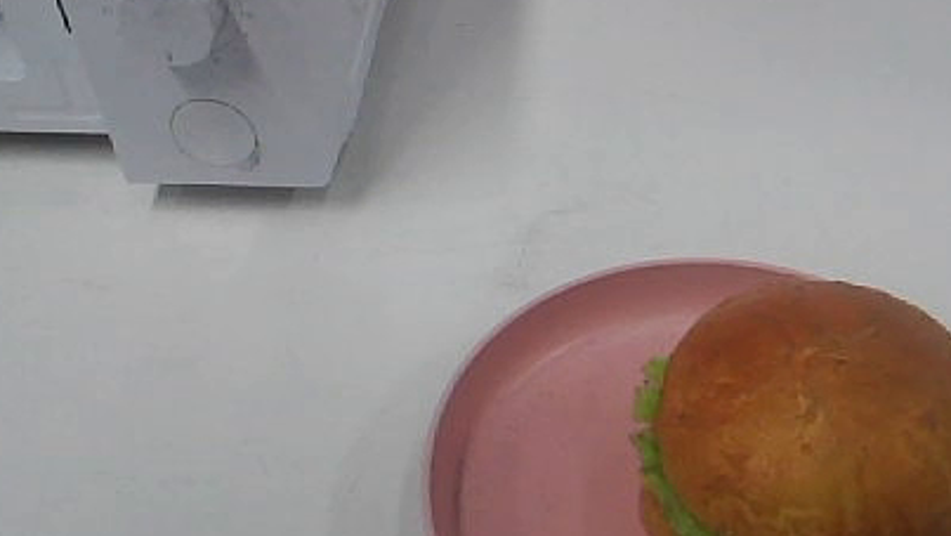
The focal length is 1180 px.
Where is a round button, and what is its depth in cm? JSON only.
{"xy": [208, 128], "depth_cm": 50.5}
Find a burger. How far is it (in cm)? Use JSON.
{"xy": [822, 435], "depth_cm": 32.8}
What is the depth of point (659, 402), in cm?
37.9
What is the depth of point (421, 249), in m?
0.53
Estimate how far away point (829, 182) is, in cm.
55.7
